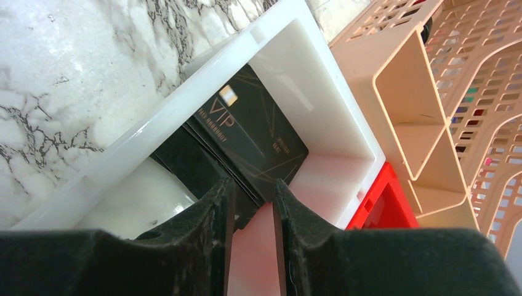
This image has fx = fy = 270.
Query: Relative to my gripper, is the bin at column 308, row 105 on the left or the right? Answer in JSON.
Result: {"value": "right"}
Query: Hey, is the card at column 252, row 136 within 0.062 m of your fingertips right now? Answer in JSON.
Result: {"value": true}
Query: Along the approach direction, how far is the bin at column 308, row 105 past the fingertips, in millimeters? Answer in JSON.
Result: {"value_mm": 51}
